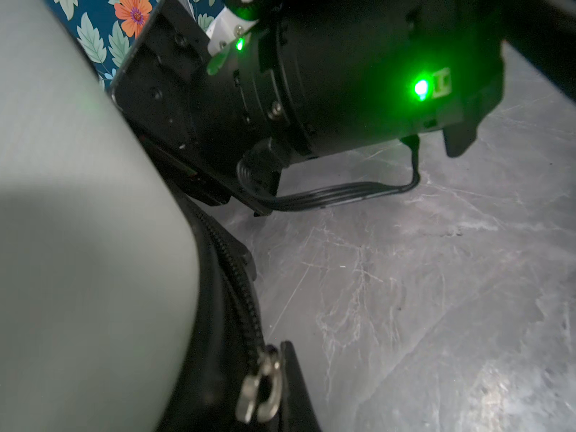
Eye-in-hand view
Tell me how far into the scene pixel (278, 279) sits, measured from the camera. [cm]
18.7 cm.
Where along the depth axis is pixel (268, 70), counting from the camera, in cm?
9.4 cm.
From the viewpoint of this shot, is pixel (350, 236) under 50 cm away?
Yes.
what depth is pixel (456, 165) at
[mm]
226 mm.
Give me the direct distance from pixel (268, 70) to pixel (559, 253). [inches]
8.6 in.
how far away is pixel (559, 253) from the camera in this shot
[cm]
16.5 cm.
